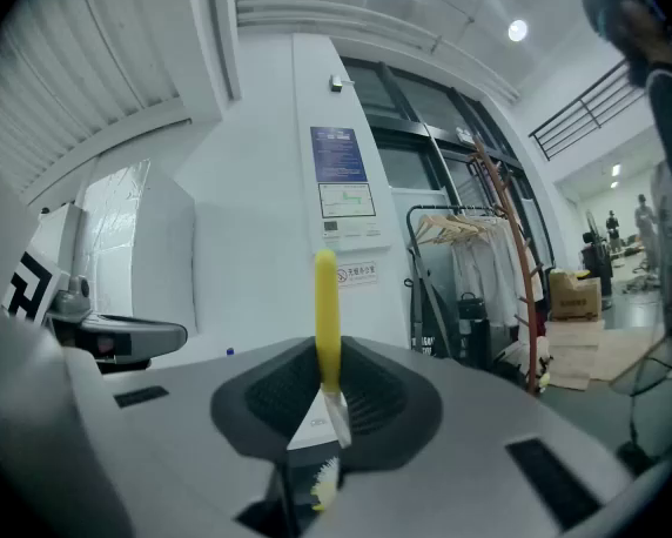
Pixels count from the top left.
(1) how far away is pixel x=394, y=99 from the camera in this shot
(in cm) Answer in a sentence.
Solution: The distance between the lens and pixel x=394, y=99 is 179 cm.
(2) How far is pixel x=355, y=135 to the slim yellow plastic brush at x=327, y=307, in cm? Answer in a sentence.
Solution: The slim yellow plastic brush at x=327, y=307 lies at a distance from pixel x=355, y=135 of about 130 cm.
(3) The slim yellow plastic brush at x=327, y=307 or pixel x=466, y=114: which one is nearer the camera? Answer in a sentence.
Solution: Depth-wise, of the slim yellow plastic brush at x=327, y=307 and pixel x=466, y=114, the nearer is the slim yellow plastic brush at x=327, y=307.
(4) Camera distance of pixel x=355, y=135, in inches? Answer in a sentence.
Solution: Seen from the camera, pixel x=355, y=135 lies at a depth of 40 in.
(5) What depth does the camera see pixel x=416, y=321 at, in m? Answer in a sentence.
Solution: From the lens, pixel x=416, y=321 is about 0.80 m away.
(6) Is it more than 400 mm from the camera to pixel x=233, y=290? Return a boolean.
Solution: true
